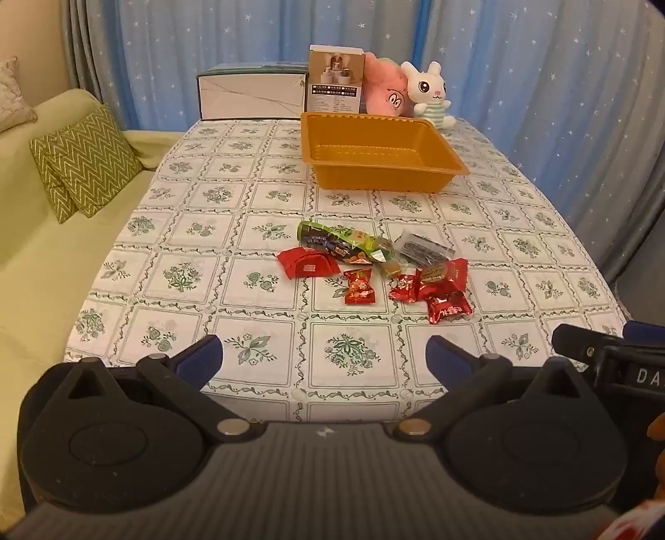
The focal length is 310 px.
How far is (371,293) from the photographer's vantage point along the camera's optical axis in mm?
341

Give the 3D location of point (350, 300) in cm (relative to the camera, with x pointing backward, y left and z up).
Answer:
(-33.6, -2.8, -4.2)

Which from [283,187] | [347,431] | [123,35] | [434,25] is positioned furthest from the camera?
[123,35]

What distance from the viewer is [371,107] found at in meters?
0.708

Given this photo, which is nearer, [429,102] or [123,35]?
[429,102]

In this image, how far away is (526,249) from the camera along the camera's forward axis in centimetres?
42.8

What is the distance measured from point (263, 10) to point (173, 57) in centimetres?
44.1

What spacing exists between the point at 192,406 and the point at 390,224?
41.1 cm

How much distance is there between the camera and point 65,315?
0.648 meters

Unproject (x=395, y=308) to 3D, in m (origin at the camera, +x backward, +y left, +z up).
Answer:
(-0.339, -0.079, -0.052)

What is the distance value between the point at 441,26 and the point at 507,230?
26.95 inches

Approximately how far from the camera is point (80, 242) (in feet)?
2.766

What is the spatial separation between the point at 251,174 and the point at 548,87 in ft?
3.293

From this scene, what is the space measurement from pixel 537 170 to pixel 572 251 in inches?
26.74

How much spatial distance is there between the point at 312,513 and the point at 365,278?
1.017 feet

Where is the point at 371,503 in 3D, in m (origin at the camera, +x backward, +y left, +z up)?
(-0.039, -0.008, -0.040)

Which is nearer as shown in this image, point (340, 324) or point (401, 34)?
point (340, 324)

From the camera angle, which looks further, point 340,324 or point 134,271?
point 134,271

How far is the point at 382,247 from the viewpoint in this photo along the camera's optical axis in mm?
385

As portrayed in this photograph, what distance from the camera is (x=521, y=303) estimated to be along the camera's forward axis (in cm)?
35.0

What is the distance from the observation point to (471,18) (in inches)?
24.62

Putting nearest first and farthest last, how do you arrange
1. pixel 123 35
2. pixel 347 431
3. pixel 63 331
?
pixel 347 431
pixel 63 331
pixel 123 35

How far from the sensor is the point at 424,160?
0.581 m
